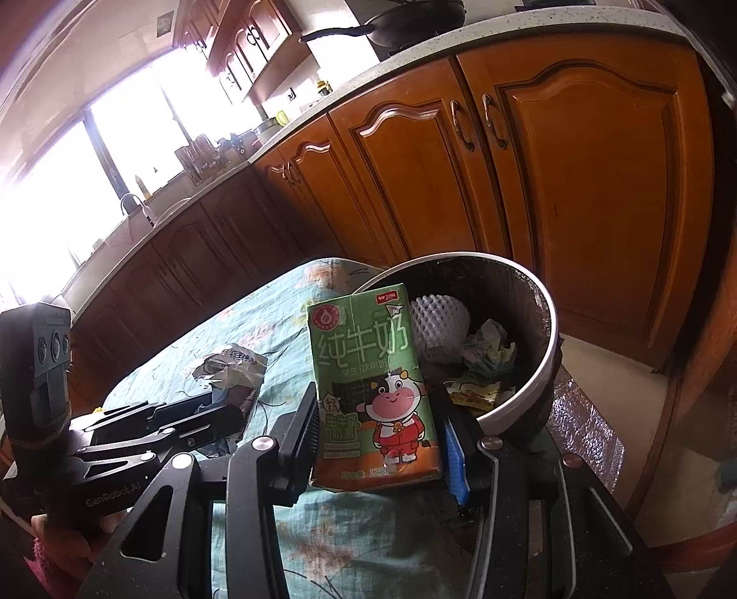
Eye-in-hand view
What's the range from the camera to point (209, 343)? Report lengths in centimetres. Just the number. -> 41.8
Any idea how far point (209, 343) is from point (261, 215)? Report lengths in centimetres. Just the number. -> 116.9
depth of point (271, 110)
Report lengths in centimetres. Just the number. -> 155.5
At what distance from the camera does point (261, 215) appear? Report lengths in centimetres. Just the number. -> 137.5
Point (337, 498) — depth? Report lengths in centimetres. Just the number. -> 16.5
